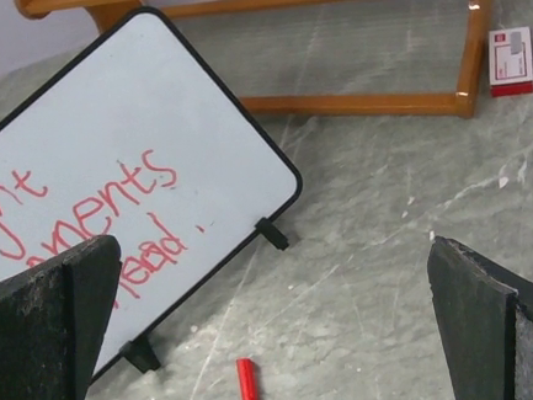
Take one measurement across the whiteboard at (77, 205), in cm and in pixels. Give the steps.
True span ~ 20.7 cm
Edges: (3, 119), (168, 310)
Apparent span = sqrt((168 - 3)**2 + (310 - 119)**2) = 252 px
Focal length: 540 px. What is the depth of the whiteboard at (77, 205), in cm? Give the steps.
Distance = focal length * true span / apparent span = 540 * 20.7 / 252 = 44.4 cm
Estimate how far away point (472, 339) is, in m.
0.112
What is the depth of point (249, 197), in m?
0.472
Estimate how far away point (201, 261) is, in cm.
47.2
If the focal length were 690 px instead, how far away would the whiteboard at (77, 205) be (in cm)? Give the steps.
Distance = focal length * true span / apparent span = 690 * 20.7 / 252 = 56.7 cm
